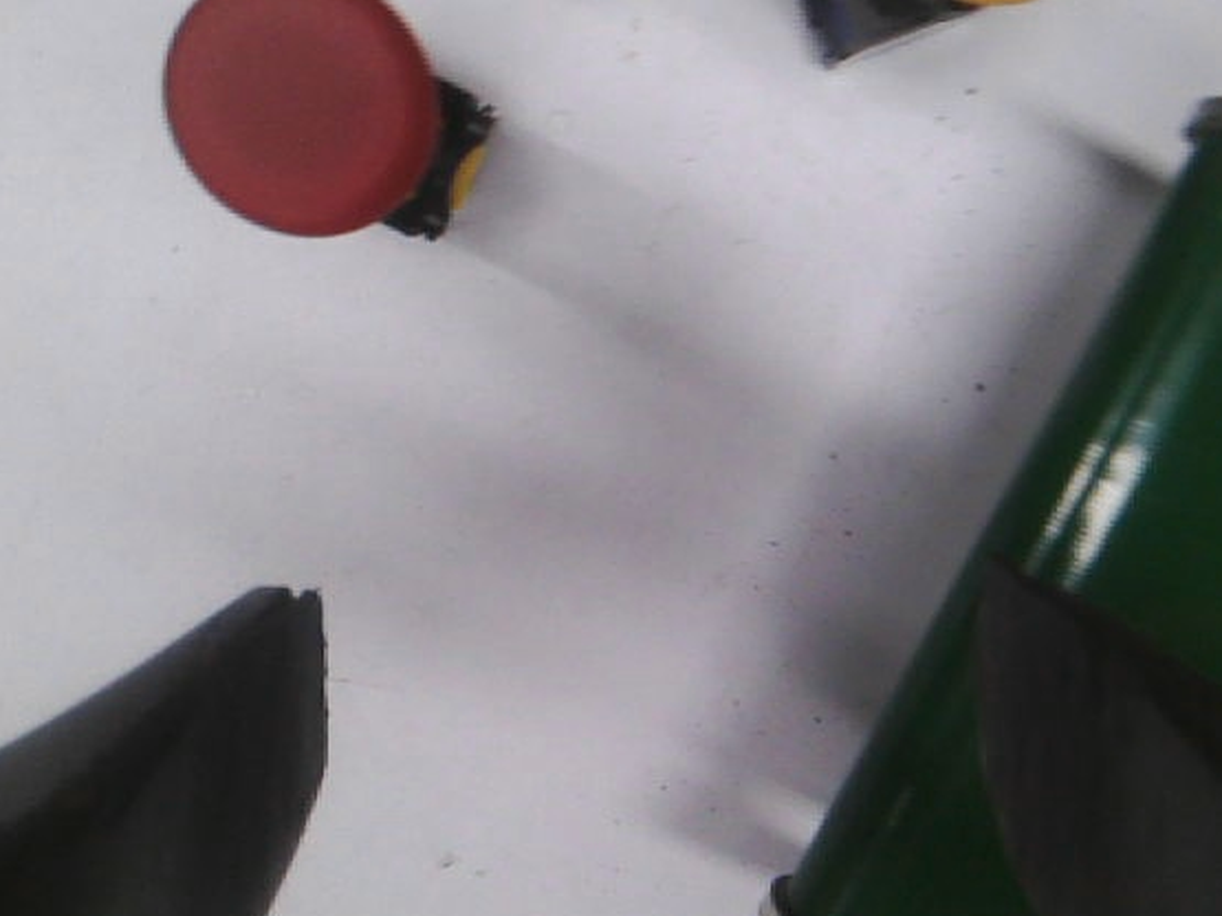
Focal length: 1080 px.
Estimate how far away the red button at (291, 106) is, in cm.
15.6
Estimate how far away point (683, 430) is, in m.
0.240
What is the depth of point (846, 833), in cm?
18.7
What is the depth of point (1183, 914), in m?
0.077
